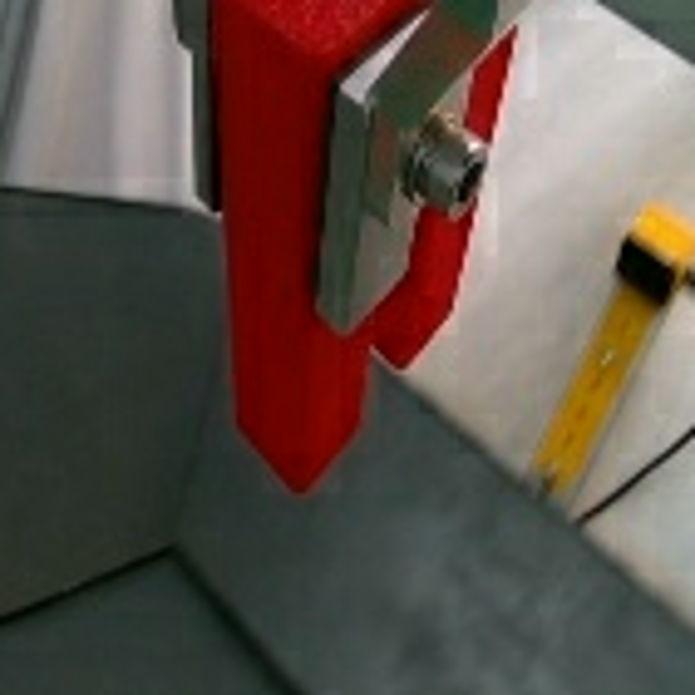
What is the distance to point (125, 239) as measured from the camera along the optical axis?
584 mm

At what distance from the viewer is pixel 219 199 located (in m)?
0.15

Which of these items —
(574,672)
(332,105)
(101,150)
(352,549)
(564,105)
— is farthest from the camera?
(101,150)

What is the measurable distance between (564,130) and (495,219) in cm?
7.8

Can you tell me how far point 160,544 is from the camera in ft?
1.89

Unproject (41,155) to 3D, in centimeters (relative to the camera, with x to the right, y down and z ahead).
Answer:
(-39.3, -18.6, 95.8)

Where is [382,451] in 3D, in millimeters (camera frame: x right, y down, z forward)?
(26, 62, 616)

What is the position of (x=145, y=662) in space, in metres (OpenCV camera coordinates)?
(-0.134, 0.158, 0.497)

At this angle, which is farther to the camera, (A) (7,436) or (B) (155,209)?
(B) (155,209)

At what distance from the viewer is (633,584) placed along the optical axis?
0.57m

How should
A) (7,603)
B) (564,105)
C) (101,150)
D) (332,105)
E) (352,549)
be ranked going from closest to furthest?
(332,105) < (7,603) < (352,549) < (564,105) < (101,150)

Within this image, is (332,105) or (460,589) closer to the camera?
(332,105)

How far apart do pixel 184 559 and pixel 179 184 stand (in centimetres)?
38.4

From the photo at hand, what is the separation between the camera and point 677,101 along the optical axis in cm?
64.0

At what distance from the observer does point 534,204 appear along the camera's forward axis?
2.256 feet

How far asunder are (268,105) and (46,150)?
0.92m

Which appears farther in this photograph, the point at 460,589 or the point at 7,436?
the point at 460,589

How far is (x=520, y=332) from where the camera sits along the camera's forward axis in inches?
27.44

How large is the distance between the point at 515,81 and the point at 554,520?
0.952 ft

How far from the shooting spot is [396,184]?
0.12 metres

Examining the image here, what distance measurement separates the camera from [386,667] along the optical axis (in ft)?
1.78

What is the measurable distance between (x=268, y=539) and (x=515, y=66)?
0.38 metres

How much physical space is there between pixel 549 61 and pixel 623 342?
19.5cm
